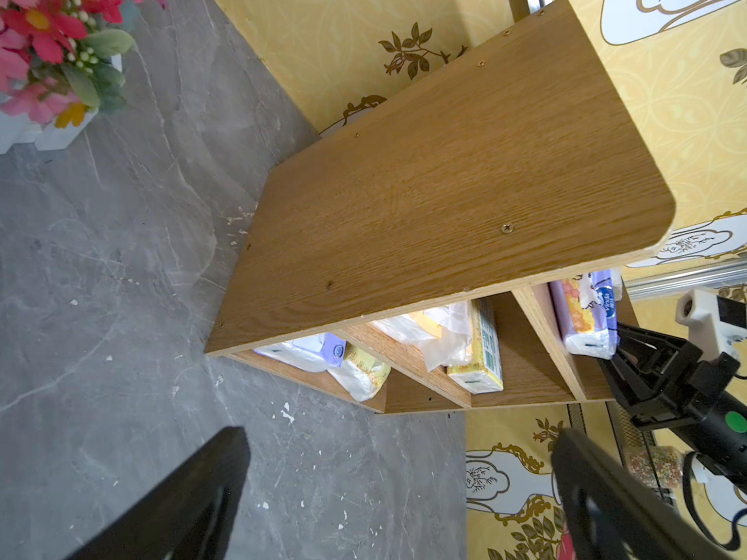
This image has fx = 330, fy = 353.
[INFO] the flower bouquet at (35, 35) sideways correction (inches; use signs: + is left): 6.4
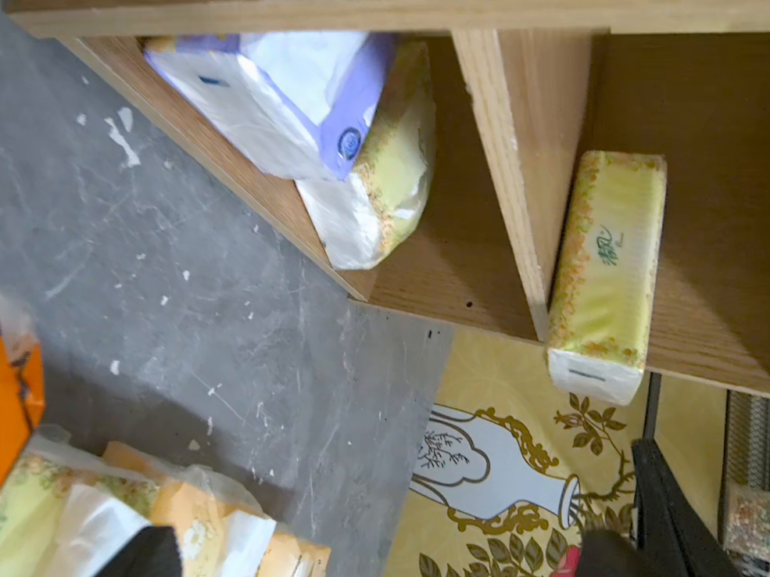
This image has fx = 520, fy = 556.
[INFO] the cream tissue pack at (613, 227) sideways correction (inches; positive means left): -5.6
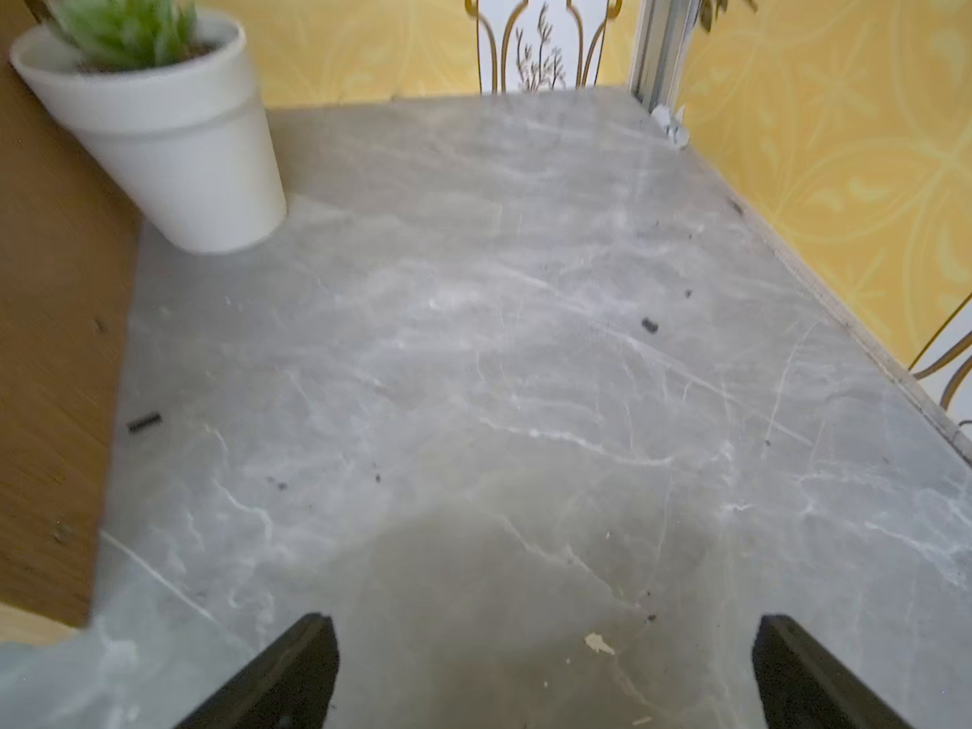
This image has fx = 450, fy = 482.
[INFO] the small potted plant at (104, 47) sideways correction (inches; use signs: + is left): 7.8
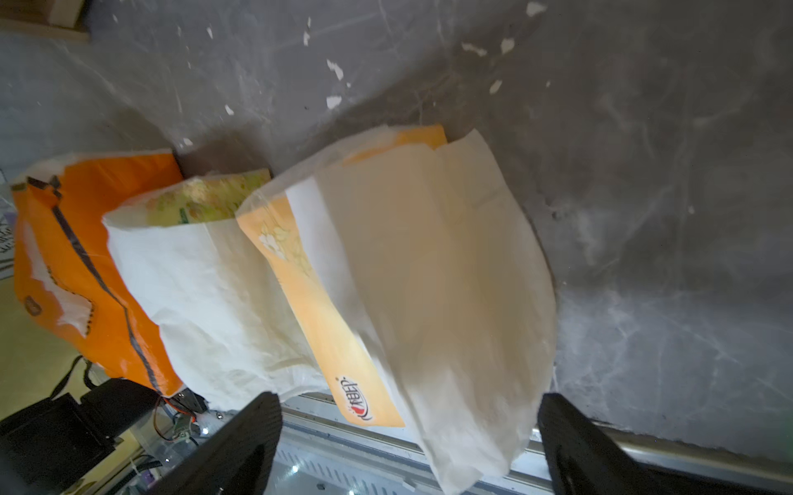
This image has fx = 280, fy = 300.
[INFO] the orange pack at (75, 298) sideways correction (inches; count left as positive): 8.8
